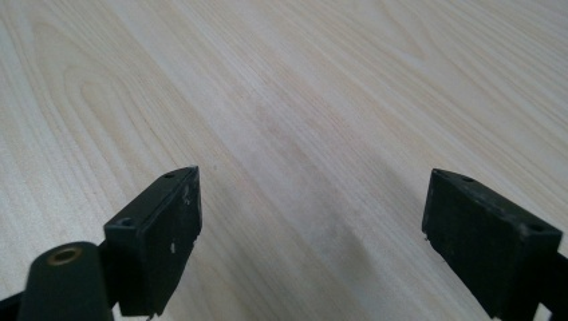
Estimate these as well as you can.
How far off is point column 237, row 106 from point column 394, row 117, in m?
0.082m
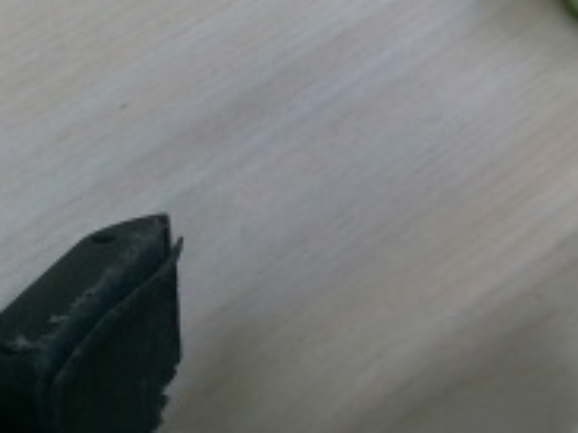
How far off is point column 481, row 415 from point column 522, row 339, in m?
0.015m
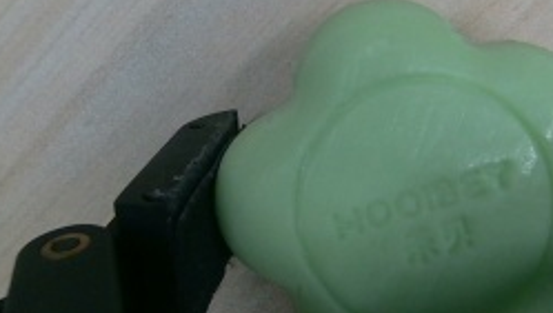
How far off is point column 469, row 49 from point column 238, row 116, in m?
0.057m
